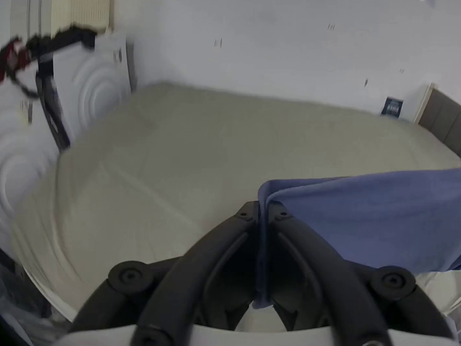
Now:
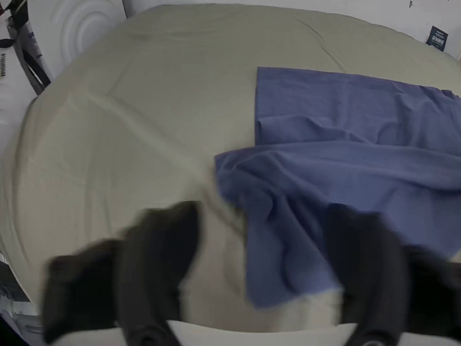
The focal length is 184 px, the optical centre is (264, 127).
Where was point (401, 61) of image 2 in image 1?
[340, 148]
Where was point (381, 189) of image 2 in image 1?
hidden
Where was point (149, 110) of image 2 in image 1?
[171, 191]
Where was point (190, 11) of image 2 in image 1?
[186, 97]
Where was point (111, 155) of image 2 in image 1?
[152, 216]
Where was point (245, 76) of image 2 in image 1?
[225, 174]
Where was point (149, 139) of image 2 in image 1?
[175, 209]
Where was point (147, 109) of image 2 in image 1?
[170, 190]
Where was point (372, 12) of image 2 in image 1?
[333, 94]
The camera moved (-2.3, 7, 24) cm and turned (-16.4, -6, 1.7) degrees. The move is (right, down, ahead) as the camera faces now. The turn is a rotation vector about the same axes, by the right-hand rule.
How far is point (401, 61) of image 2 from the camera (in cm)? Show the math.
Same point in image 1: (340, 148)
Lens distortion: too large to triangulate
Estimated depth ≈ 41.8 cm
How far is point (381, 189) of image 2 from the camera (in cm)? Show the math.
Same point in image 1: hidden, so can't triangulate
Estimated depth ≈ 16.3 cm
